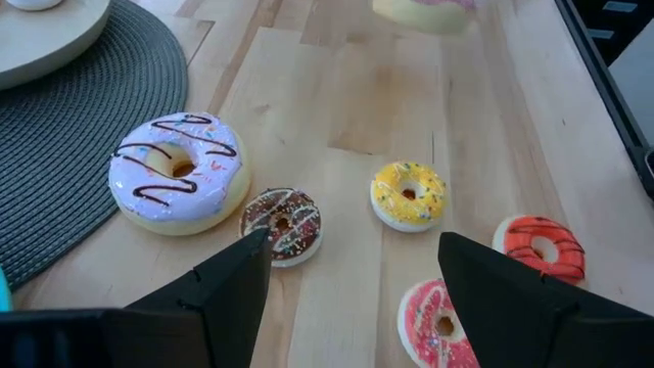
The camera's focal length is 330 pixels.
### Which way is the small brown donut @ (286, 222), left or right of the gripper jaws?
The small brown donut @ (286, 222)? left.

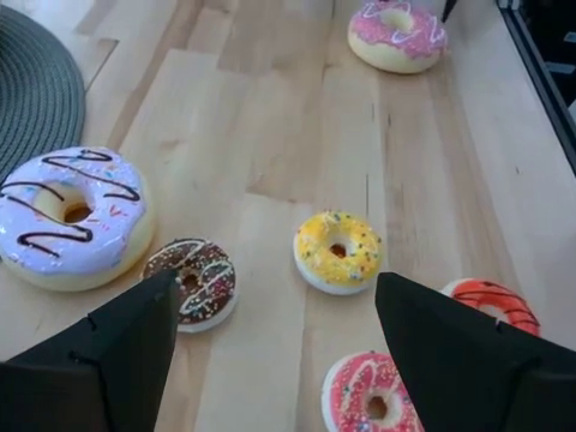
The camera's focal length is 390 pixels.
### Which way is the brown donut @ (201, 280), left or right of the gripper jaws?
The brown donut @ (201, 280)? left.

